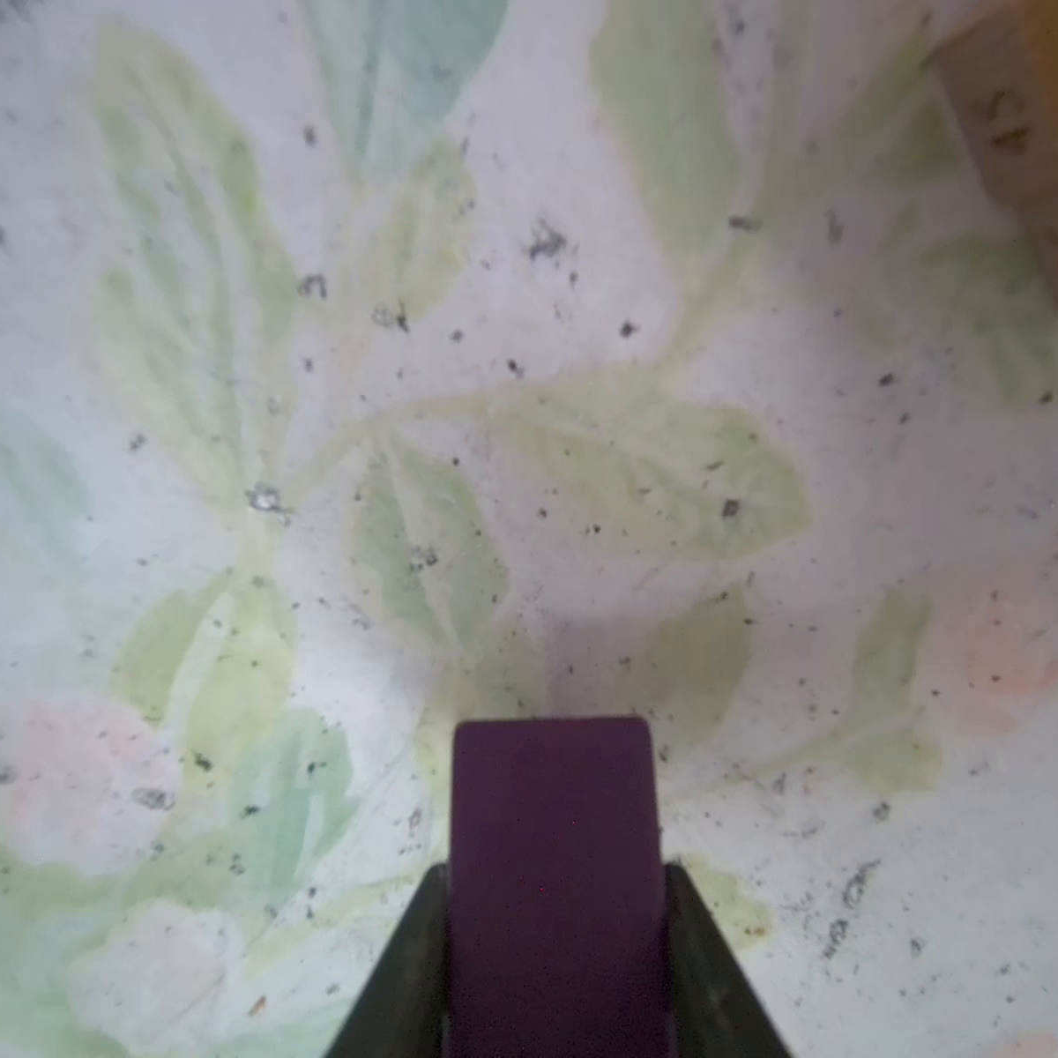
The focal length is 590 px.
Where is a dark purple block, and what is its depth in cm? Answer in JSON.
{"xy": [558, 879], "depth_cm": 8.1}
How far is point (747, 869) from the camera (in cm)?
14.2
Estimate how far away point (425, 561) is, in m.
0.104
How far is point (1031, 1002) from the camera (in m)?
0.178
